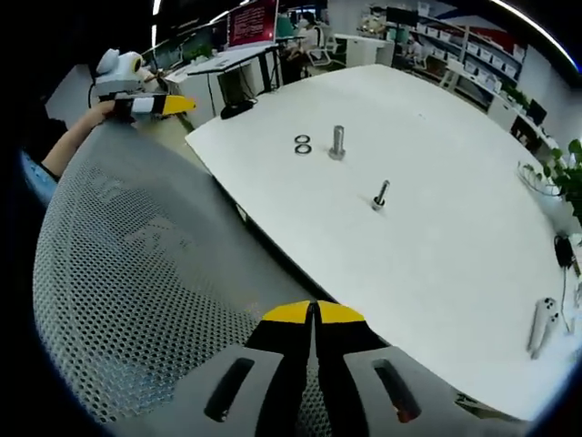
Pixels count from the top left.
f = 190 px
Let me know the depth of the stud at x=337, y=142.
Approx. 13.5 in.
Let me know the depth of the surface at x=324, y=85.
Approx. 24.5 in.
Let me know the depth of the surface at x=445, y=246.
Approx. 10.0 in.
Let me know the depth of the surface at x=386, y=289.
Approx. 9.1 in.
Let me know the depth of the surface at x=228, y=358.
Approx. 2.1 in.
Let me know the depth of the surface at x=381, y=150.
Approx. 15.0 in.
